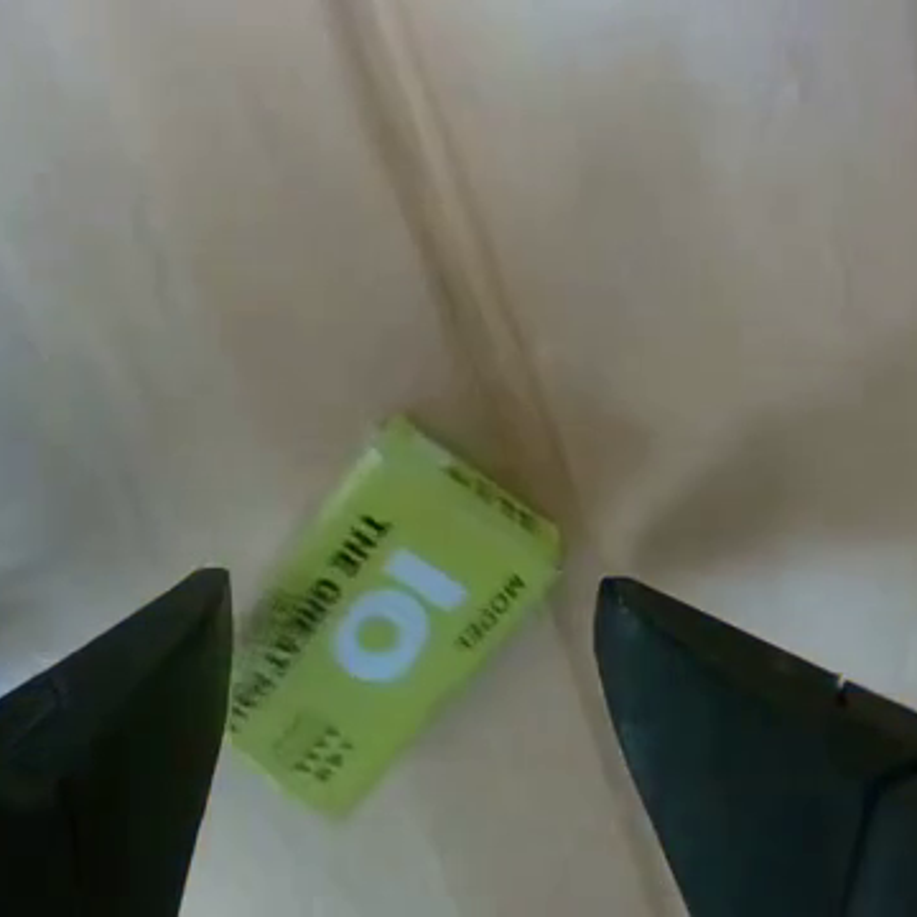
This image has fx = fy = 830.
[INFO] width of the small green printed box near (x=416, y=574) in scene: 3.1 centimetres.
